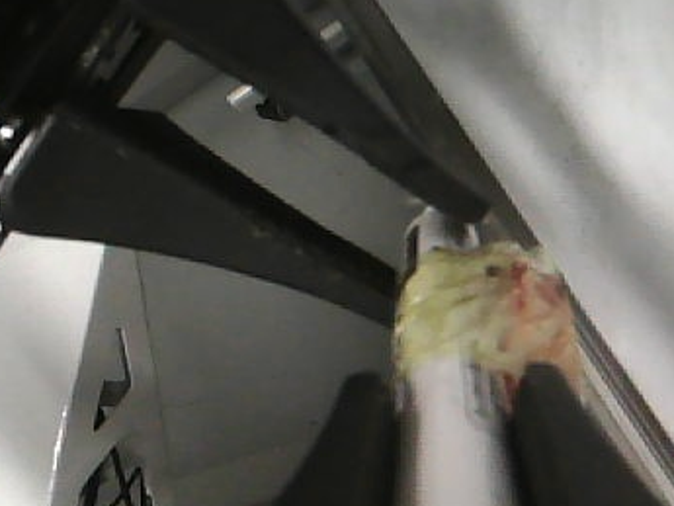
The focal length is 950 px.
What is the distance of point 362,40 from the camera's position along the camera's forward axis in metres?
0.351

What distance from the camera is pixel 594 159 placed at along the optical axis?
0.845ft

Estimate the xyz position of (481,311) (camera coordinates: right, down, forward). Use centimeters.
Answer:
(1.8, 0.8, 12.2)

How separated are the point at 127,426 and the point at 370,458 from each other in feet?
1.697

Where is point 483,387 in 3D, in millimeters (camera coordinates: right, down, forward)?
(16, 15, 108)

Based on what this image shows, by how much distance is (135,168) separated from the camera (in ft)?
0.578

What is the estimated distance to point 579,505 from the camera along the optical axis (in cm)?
8.2

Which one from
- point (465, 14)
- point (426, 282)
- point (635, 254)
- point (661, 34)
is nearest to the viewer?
point (426, 282)

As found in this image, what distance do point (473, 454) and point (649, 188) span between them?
164 mm

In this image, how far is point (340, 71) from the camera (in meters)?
0.155

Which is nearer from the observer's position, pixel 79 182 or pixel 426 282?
pixel 426 282

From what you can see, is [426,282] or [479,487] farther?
[426,282]

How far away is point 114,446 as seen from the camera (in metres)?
0.587

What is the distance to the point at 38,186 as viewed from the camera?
0.174m

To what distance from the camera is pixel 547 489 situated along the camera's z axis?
86mm

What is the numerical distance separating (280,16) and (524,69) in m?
0.141

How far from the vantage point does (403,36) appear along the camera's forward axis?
0.334 m

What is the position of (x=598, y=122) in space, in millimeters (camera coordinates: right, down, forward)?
(71, -36, 253)

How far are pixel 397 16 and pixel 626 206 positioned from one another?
0.123 meters

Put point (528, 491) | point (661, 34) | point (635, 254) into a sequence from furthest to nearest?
point (635, 254)
point (661, 34)
point (528, 491)

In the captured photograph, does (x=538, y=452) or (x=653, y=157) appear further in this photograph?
(x=653, y=157)

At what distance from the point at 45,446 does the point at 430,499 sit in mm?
497

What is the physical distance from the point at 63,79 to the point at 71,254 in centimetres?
35.9
